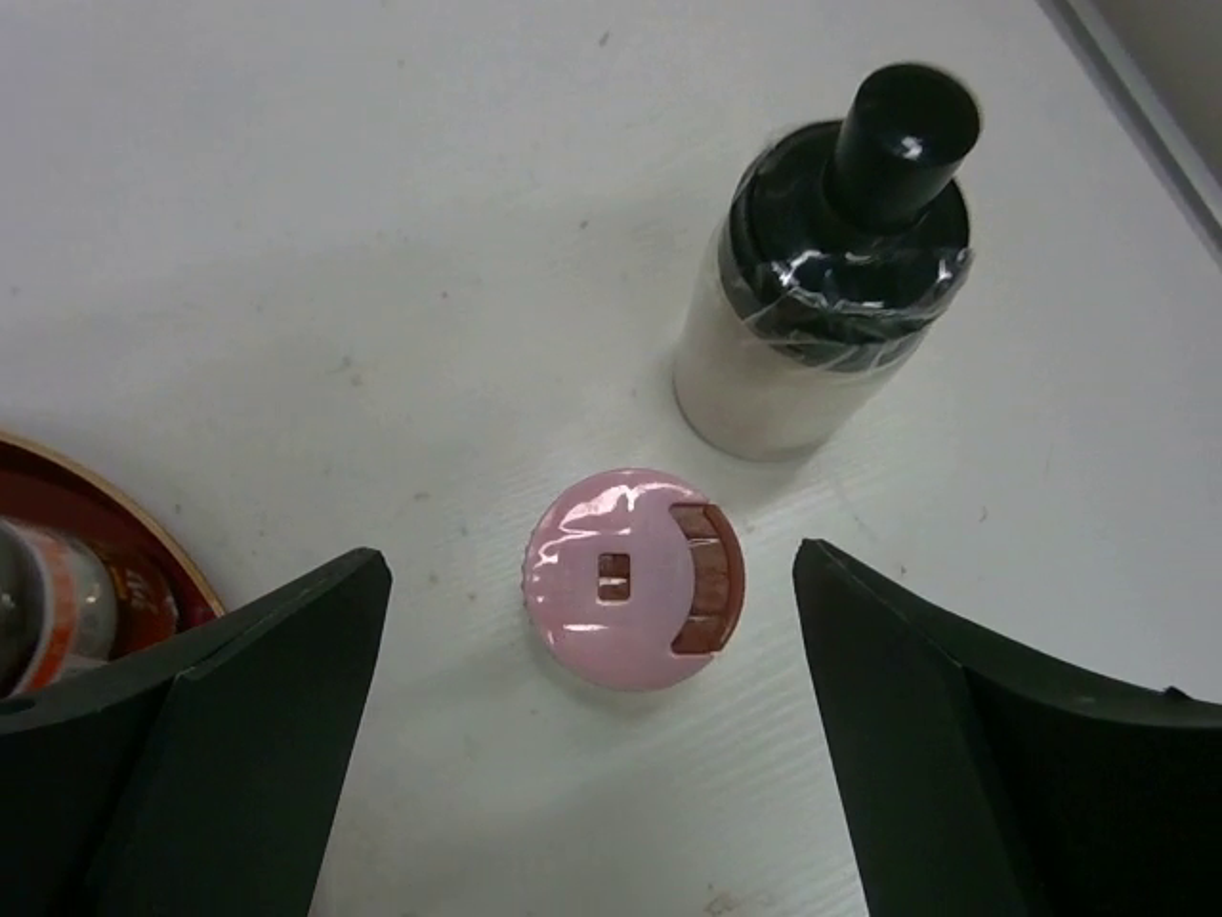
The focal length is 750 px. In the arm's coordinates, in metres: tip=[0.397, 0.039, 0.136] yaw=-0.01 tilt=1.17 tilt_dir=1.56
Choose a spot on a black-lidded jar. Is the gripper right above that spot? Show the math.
Black-lidded jar: pixel (837, 256)
Where the gripper would land: (590, 568)
Error right in the image ≈ 0.055 m
Error up in the image ≈ 0.067 m
Image right, in the arm's axes = (cos(yaw), sin(yaw)) = (cos(-0.01), sin(-0.01)) = (1.000, -0.010)
Image up, in the arm's axes = (-sin(yaw), cos(yaw)) = (0.010, 1.000)
Move = error right × image right + error up × image up = 0.055 × (1.000, -0.010) + 0.067 × (0.010, 1.000) = (0.056, 0.066) m
Goal = tip + move = (0.397, 0.039) + (0.056, 0.066) = (0.453, 0.105) m
Length of the move = √(0.056² + 0.066²) = 0.087 m
Lined up (within 0.02 m)? 0.087 ≥ 0.02, so no
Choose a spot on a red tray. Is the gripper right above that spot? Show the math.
Red tray: pixel (48, 491)
Where the gripper would land: (590, 568)
Error right in the image ≈ -0.190 m
Error up in the image ≈ 0.044 m
Image right, in the arm's axes = (cos(yaw), sin(yaw)) = (cos(-0.01), sin(-0.01)) = (1.000, -0.010)
Image up, in the arm's axes = (-sin(yaw), cos(yaw)) = (0.010, 1.000)
Move = error right × image right + error up × image up = -0.190 × (1.000, -0.010) + 0.044 × (0.010, 1.000) = (-0.190, 0.046) m
Goal = tip + move = (0.397, 0.039) + (-0.190, 0.046) = (0.207, 0.085) m
Length of the move = √((-0.190)² + 0.046²) = 0.195 m
Lined up (within 0.02 m)? 0.195 ≥ 0.02, so no
